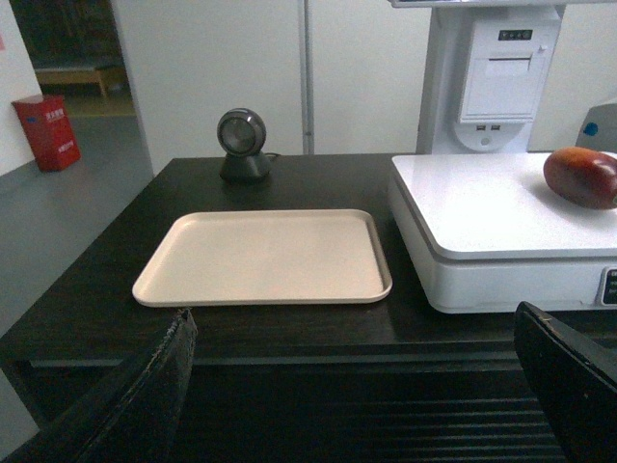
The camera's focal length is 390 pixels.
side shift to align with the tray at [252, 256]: 9.5 cm left
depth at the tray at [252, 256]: 52.4 cm
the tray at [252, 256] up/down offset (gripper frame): 21.6 cm down
